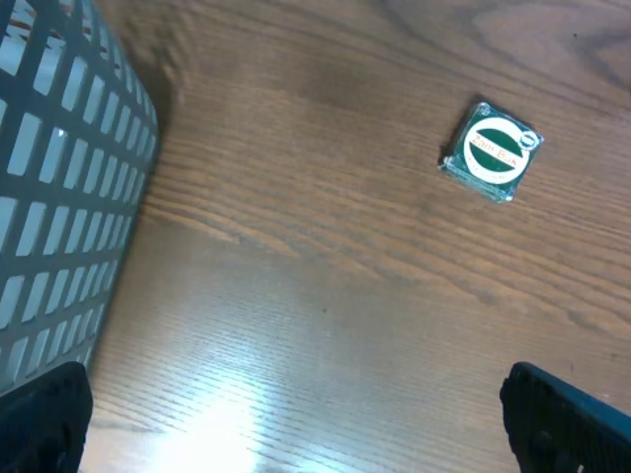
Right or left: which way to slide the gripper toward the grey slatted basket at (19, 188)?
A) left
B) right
A)
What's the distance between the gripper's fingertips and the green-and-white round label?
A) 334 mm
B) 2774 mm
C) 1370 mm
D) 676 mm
A)
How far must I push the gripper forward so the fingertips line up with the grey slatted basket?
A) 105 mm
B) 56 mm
A)
